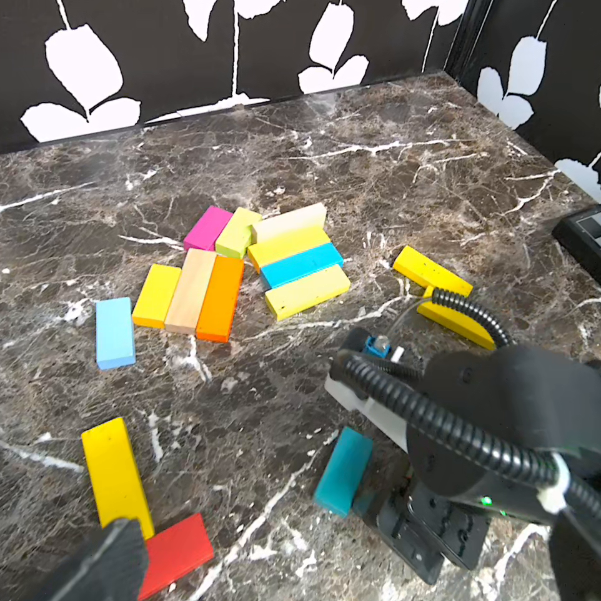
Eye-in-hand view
**so is the yellow block @ (x=120, y=499) left of the tool tip or what**
Yes.

**Teleop check — nudging the hand 6.2 centimetres forward, would it still be short of the red block @ (x=178, y=548)?**
Yes.

**Please say distance from gripper finger tip until the light blue block @ (x=112, y=312). (Unit: cm) Leave out the unit.**
36.1

